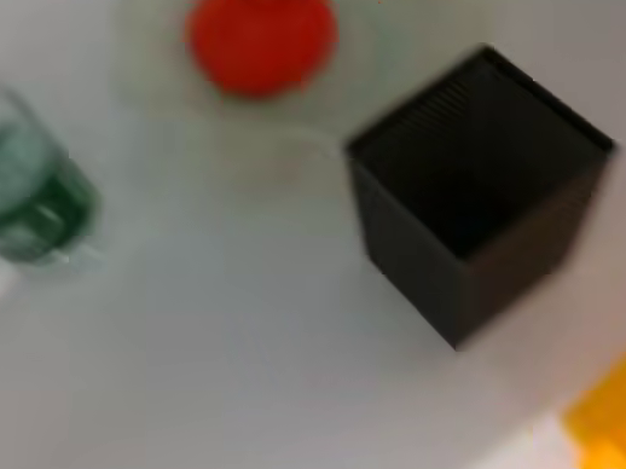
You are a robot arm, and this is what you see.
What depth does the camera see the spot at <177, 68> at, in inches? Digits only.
17.8
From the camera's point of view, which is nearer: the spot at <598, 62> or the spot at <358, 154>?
spot at <358, 154>
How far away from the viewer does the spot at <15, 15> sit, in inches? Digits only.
22.3
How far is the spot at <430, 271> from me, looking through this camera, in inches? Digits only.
12.0
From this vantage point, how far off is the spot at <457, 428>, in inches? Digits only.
13.3
